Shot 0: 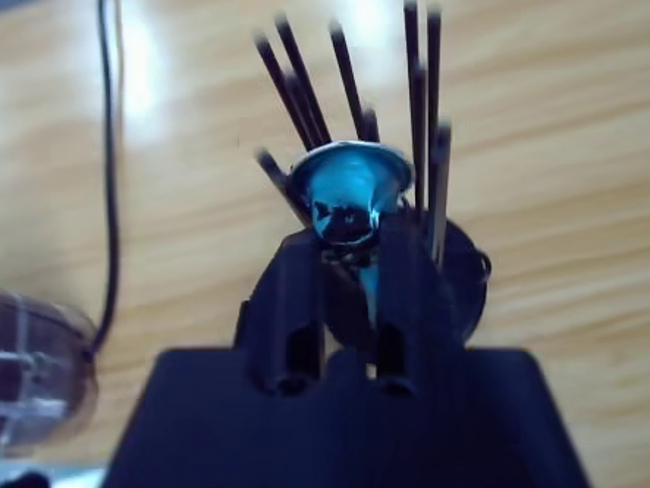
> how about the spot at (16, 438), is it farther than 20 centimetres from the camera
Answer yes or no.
Yes
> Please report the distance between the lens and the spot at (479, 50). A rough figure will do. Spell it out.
Thirty-four centimetres
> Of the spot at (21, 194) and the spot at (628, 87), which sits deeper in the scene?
The spot at (21, 194)
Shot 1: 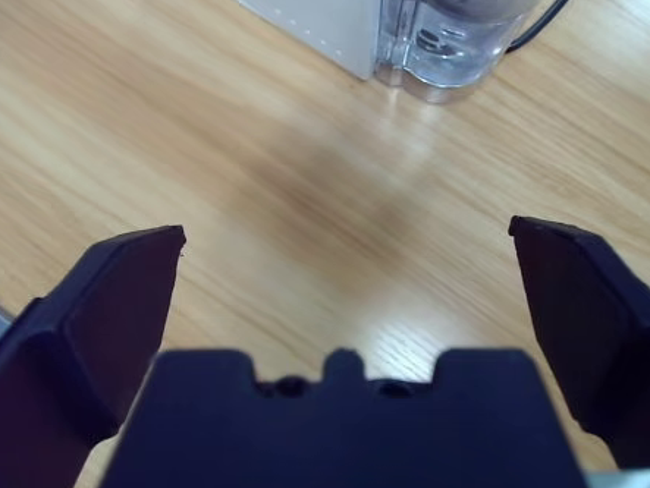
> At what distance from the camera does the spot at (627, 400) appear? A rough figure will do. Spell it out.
Eight centimetres
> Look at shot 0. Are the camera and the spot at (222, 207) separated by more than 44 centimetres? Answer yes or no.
No
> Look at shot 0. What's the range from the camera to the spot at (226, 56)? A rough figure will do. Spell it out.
Thirty-eight centimetres
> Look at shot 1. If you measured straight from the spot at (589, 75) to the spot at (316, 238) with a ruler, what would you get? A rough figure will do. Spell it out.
Twenty-two centimetres
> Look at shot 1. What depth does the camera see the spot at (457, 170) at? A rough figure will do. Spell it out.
Twenty-nine centimetres
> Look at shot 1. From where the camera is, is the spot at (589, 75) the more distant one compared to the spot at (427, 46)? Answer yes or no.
Yes
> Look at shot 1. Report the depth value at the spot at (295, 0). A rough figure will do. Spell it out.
Twenty-six centimetres
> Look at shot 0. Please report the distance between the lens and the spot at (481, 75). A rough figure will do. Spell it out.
Thirty-three centimetres
